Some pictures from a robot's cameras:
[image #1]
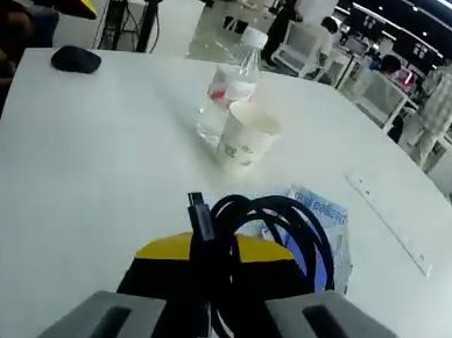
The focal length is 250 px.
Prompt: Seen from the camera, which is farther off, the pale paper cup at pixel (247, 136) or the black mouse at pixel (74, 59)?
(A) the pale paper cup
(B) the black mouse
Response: (B) the black mouse

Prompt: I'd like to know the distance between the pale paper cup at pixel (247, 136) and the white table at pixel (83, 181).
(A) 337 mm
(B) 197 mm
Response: (B) 197 mm

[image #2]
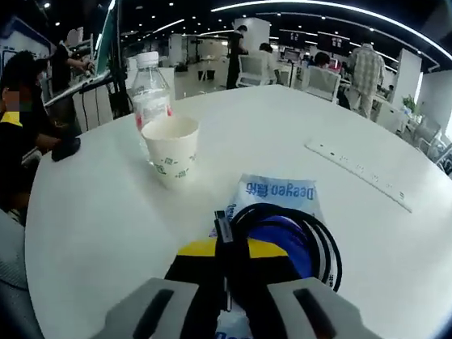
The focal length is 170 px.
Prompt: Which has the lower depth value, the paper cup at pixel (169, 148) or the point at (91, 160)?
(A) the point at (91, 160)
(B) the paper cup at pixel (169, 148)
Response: (B) the paper cup at pixel (169, 148)

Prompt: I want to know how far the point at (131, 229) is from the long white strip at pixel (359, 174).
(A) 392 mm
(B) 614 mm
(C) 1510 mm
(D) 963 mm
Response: (A) 392 mm

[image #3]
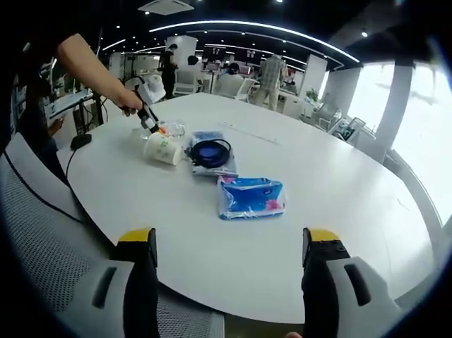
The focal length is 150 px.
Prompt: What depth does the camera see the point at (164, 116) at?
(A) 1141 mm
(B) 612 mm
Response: (B) 612 mm

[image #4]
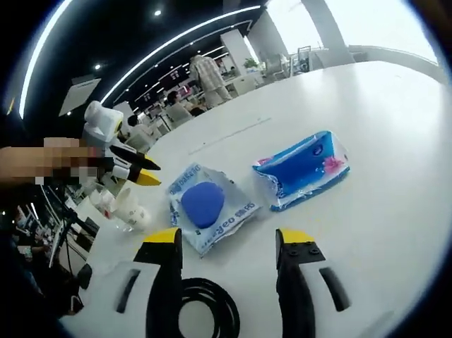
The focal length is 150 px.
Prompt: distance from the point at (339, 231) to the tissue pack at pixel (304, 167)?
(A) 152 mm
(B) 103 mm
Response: (B) 103 mm

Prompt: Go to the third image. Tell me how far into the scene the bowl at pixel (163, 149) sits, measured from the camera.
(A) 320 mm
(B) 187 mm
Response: (A) 320 mm

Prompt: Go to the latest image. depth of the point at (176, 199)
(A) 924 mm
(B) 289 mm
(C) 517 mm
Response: (B) 289 mm

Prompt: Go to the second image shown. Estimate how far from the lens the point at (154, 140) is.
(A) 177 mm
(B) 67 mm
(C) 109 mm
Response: (A) 177 mm

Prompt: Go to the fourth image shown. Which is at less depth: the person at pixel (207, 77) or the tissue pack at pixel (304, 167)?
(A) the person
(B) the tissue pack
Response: (B) the tissue pack

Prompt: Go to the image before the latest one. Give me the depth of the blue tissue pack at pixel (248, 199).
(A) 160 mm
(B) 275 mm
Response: (B) 275 mm

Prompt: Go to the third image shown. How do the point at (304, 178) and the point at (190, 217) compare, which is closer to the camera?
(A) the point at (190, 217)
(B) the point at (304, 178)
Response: (A) the point at (190, 217)

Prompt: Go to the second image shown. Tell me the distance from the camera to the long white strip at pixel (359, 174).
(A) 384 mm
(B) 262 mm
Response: (B) 262 mm

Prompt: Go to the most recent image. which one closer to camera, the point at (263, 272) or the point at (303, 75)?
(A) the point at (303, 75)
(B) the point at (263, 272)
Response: (B) the point at (263, 272)

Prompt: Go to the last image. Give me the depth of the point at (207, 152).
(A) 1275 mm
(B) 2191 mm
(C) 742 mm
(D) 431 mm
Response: (D) 431 mm

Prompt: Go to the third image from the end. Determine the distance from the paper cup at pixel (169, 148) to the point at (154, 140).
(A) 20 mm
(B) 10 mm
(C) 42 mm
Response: (A) 20 mm

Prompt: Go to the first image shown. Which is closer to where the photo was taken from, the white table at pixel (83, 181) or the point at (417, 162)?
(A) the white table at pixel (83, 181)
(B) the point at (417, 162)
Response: (A) the white table at pixel (83, 181)

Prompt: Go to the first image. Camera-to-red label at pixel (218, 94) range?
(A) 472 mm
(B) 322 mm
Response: (B) 322 mm

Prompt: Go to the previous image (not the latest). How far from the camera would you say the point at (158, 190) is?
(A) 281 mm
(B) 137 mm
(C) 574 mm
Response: (A) 281 mm

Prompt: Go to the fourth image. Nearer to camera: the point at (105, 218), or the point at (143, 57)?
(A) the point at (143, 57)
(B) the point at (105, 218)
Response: (B) the point at (105, 218)

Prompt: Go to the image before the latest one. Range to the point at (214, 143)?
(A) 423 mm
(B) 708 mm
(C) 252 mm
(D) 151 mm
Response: (A) 423 mm

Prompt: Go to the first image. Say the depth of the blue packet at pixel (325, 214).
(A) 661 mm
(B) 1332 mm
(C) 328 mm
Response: (C) 328 mm

